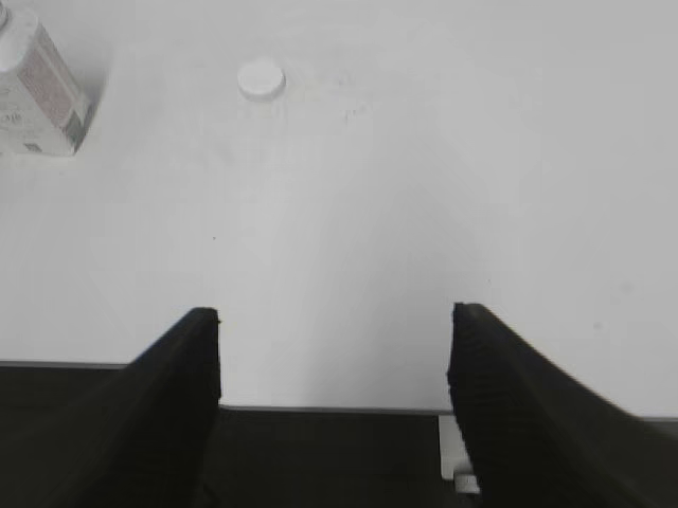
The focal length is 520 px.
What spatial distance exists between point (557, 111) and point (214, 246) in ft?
0.978

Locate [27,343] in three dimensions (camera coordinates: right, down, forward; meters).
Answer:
(-0.206, 0.071, 0.343)

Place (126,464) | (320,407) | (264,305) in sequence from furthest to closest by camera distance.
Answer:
(264,305), (320,407), (126,464)

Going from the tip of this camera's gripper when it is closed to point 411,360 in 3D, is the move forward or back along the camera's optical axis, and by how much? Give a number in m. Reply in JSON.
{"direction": "forward", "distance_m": 0.219}

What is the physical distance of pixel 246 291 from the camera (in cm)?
36.1

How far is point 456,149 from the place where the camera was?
416 millimetres

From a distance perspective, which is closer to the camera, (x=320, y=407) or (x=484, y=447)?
(x=484, y=447)

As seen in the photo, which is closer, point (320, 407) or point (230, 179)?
point (320, 407)

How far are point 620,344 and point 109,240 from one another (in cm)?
35.9

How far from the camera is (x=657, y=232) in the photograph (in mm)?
383

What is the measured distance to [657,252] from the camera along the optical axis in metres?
0.376

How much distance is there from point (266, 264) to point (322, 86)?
171 mm

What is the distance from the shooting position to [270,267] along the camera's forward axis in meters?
0.370

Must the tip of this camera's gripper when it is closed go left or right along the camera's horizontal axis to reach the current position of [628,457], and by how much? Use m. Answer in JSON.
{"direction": "right", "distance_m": 0.037}

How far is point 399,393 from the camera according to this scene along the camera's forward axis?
330 mm

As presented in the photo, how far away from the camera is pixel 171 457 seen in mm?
89

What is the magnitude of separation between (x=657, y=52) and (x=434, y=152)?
0.231 metres

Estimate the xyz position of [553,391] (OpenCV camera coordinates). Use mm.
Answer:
(33, 25, 82)

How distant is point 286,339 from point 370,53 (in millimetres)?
266

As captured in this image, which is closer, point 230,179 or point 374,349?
point 374,349

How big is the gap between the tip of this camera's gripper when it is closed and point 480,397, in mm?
35

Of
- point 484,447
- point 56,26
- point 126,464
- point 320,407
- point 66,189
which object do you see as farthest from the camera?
point 56,26

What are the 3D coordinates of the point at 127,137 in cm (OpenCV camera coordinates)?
(-17.2, -7.9, 42.1)

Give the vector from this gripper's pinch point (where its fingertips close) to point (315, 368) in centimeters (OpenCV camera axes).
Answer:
(-1.6, 6.1, 21.6)

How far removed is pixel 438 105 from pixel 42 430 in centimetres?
40.7

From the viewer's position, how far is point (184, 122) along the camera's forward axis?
0.429m

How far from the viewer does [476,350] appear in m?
0.102
